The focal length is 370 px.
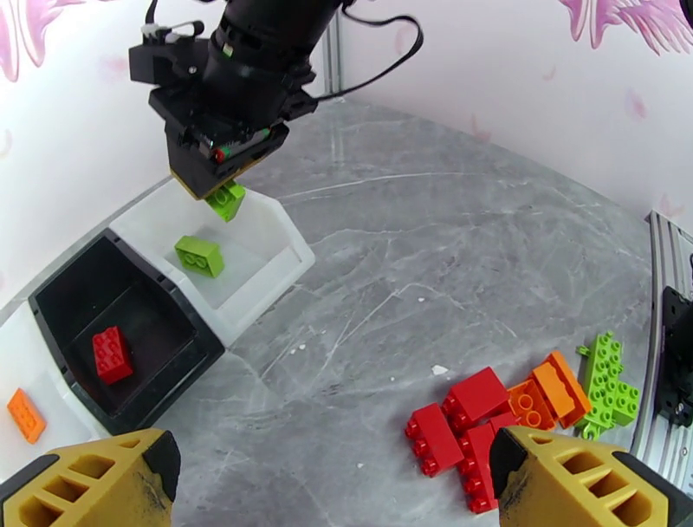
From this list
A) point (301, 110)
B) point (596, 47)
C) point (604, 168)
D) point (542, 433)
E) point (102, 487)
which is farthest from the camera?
point (604, 168)

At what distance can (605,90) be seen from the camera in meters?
0.40

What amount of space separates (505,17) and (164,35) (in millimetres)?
554

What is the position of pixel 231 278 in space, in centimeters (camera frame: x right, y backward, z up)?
(-10.8, -36.7, -0.4)

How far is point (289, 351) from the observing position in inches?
12.17

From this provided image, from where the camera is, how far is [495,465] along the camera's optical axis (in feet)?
0.28

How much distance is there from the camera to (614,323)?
0.30 meters

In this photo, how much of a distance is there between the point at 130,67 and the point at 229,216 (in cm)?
15.2

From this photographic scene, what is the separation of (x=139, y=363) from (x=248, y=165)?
8.31 inches

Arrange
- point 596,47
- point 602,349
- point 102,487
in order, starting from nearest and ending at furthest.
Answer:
1. point 102,487
2. point 602,349
3. point 596,47

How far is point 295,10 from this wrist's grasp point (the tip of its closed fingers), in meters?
0.17

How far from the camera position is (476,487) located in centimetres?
19.9

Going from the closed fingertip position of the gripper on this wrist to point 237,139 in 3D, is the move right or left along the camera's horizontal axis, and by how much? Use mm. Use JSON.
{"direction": "left", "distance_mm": 58}

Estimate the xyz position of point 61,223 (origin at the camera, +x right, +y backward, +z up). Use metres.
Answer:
(-0.414, -0.417, 0.077)

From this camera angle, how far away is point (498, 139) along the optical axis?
0.59m

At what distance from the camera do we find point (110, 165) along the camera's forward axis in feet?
1.48

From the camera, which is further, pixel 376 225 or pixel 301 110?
pixel 376 225

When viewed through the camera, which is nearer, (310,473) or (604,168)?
(310,473)

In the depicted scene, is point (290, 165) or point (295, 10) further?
point (290, 165)

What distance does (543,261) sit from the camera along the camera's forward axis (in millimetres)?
365

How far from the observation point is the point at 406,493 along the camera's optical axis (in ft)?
0.73

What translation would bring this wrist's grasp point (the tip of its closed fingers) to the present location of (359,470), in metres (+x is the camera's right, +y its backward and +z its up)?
(0.015, -0.146, -0.095)

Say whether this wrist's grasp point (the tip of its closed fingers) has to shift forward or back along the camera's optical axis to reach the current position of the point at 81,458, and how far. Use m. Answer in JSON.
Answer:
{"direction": "back", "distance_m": 0.027}

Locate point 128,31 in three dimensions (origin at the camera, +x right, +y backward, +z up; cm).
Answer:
(-30.4, -36.3, 35.5)

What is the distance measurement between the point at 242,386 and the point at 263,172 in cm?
32.5

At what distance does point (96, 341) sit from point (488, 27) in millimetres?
724

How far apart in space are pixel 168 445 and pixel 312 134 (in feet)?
1.87
